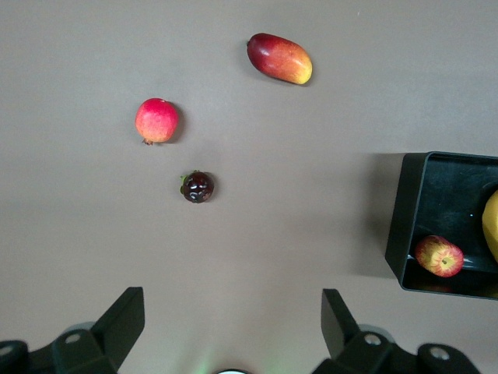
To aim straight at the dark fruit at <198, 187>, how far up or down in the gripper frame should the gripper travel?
It's 3.3 cm up.

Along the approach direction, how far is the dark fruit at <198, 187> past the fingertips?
Estimated 40.1 cm.

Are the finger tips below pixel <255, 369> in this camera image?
No.

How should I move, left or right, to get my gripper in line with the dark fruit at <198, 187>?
My answer: left.

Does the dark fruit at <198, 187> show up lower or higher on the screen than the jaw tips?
The dark fruit at <198, 187> is higher in the image.

